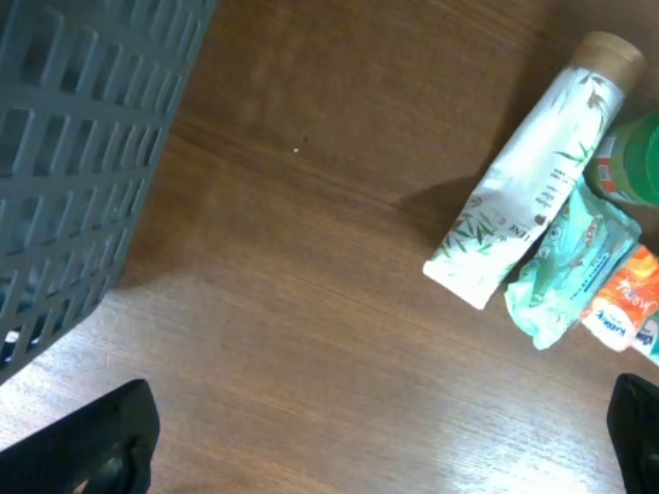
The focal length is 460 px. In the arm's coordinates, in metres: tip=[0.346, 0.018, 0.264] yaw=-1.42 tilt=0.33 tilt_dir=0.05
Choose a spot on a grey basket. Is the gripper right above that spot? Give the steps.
Grey basket: pixel (64, 58)
Spot straight below the gripper: (372, 240)
Offset right in the image: about -0.119 m
Offset up in the image: about 0.091 m
Image right, in the arm's axes = (cos(yaw), sin(yaw)) = (cos(-1.42), sin(-1.42)) = (0.150, -0.989)
Image up, in the arm's axes = (-sin(yaw), cos(yaw)) = (0.989, 0.150)
Move = offset right * image right + offset up * image up = -0.119 * (0.150, -0.989) + 0.091 * (0.989, 0.150) = (0.072, 0.131) m
Goal = tip + move = (0.346, 0.018) + (0.072, 0.131) = (0.418, 0.149) m
Distance to move = sqrt(0.072^2 + 0.131^2) = 0.149 m
Lined up (within 0.02 m)? 0.149 >= 0.02, so no
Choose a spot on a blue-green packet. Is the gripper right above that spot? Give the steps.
Blue-green packet: pixel (593, 233)
Spot straight below the gripper: (372, 240)
Offset right in the image: about 0.159 m
Offset up in the image: about 0.012 m
Image right, in the arm's axes = (cos(yaw), sin(yaw)) = (cos(-1.42), sin(-1.42)) = (0.150, -0.989)
Image up, in the arm's axes = (-sin(yaw), cos(yaw)) = (0.989, 0.150)
Move = offset right * image right + offset up * image up = 0.159 * (0.150, -0.989) + 0.012 * (0.989, 0.150) = (0.036, -0.155) m
Goal = tip + move = (0.346, 0.018) + (0.036, -0.155) = (0.382, -0.137) m
Distance to move = sqrt(0.036^2 + (-0.155)^2) = 0.159 m
Lined up (within 0.02 m)? 0.159 >= 0.02, so no
